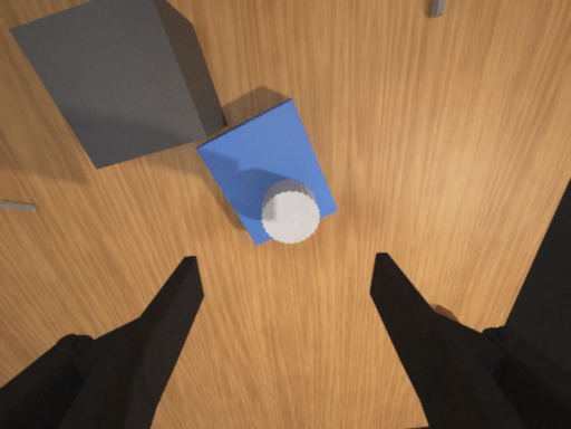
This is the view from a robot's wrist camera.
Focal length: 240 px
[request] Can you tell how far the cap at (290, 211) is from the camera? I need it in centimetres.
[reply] 15.1
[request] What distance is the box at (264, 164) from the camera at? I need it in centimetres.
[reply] 16.1
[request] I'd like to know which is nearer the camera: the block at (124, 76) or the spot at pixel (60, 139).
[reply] block at (124, 76)
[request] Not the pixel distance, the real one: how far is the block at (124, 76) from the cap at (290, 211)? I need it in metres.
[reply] 0.104
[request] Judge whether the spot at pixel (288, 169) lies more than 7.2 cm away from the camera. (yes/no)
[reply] Yes
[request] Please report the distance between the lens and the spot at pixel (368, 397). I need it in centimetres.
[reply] 32.4
